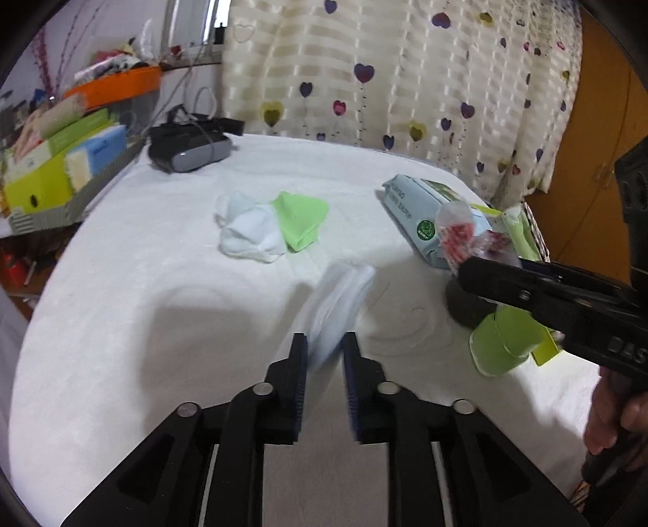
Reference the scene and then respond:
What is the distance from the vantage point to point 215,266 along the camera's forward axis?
20.9cm

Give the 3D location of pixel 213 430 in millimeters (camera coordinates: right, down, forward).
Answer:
(-35, 49, 62)

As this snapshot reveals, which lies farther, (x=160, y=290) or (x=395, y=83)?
(x=395, y=83)

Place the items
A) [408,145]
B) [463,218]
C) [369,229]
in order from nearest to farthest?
1. [463,218]
2. [369,229]
3. [408,145]

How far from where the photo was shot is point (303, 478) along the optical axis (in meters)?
0.11

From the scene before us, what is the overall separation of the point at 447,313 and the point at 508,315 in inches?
2.81

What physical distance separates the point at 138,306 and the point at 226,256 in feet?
0.31

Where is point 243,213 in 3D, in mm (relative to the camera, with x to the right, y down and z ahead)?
(-64, -50, 191)

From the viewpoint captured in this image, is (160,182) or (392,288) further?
(160,182)

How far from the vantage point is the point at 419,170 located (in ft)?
1.68

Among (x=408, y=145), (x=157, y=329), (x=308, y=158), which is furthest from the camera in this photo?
(x=408, y=145)

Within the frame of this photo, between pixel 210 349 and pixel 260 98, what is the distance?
0.61 metres

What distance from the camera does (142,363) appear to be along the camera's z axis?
0.13 metres

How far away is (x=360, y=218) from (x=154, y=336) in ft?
0.86

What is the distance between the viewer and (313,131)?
0.62m

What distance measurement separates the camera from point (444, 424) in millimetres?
62

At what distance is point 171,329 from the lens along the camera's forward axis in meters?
0.16

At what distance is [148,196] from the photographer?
269 mm

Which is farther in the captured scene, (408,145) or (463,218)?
(408,145)

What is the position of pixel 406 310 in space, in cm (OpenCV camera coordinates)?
(7.5, 3.1, 21.6)

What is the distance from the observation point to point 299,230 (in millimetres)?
233

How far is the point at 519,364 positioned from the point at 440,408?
0.16 m

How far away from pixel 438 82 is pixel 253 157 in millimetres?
637
